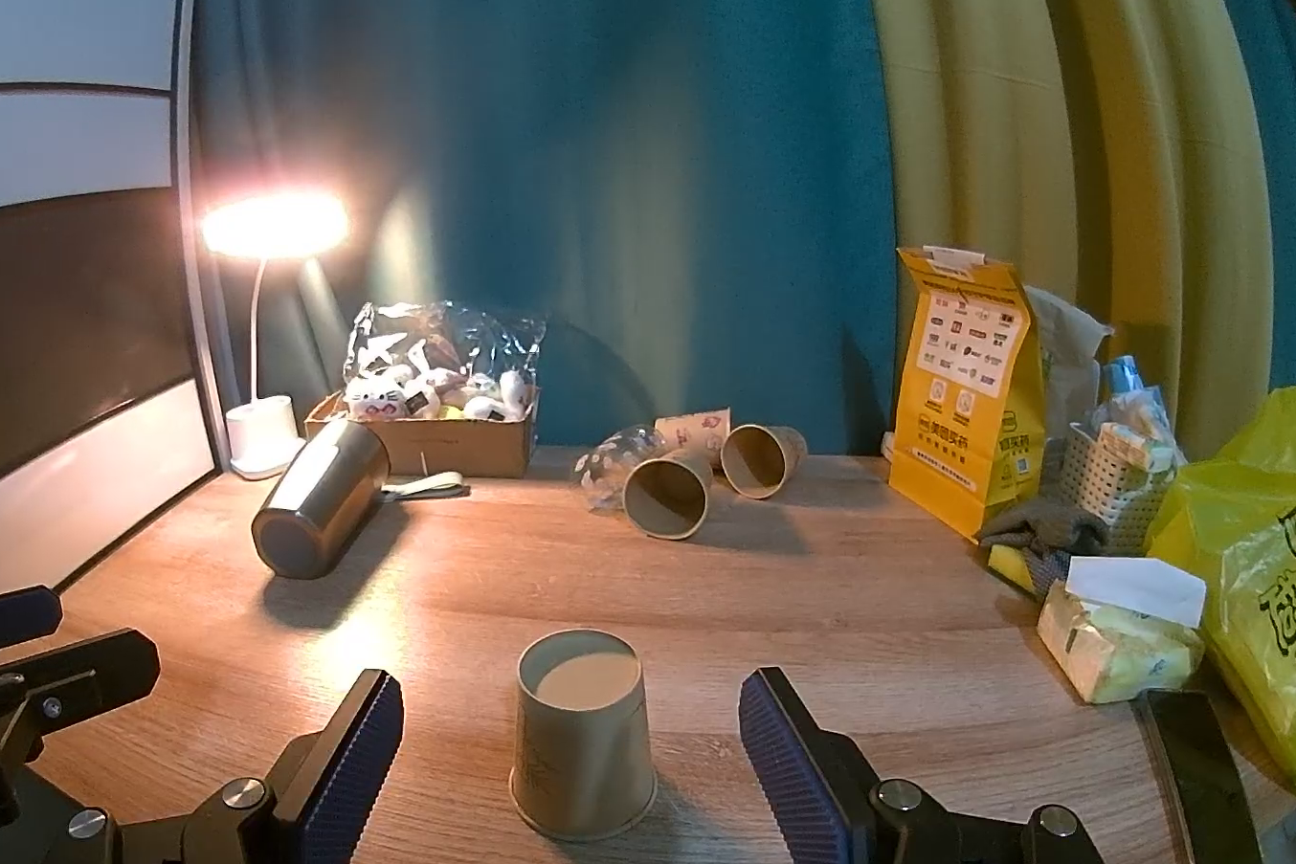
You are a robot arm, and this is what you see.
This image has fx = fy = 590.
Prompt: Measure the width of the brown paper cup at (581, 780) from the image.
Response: Approx. 2.2 inches.

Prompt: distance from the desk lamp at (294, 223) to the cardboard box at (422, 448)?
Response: Approx. 11.7 inches.

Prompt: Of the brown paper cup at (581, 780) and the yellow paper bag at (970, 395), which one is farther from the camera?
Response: The yellow paper bag.

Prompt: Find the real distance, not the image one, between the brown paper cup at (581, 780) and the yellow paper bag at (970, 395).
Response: Approx. 18.2 inches.

